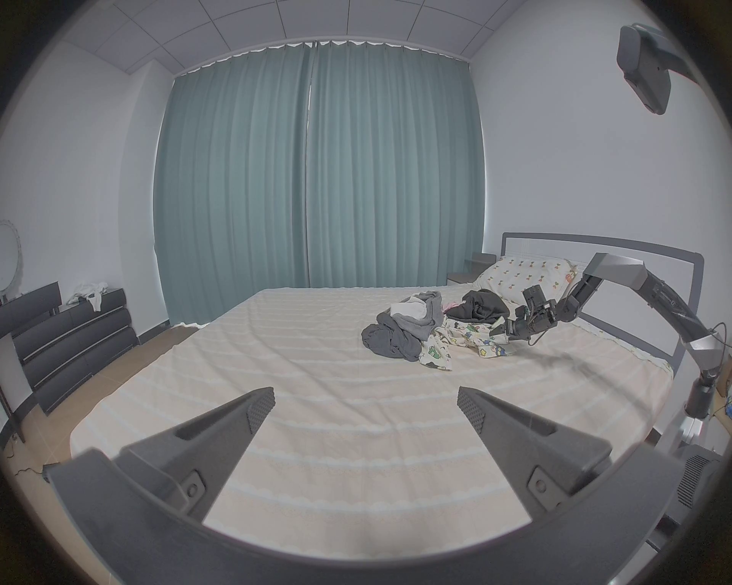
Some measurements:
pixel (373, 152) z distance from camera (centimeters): 143.8
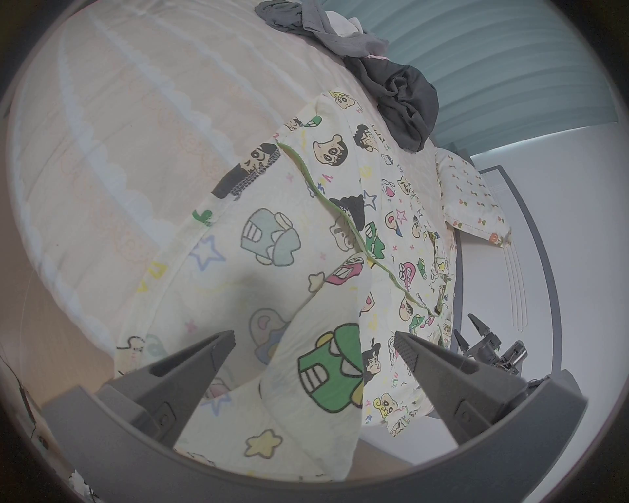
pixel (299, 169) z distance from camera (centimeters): 14.8
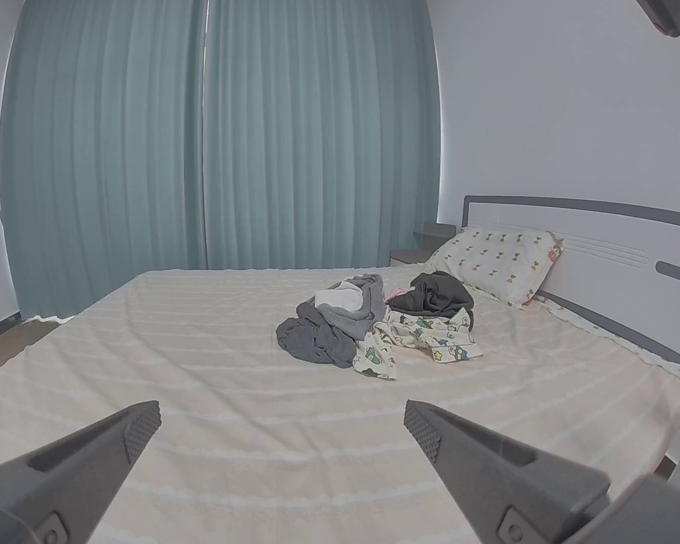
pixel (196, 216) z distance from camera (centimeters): 141.1
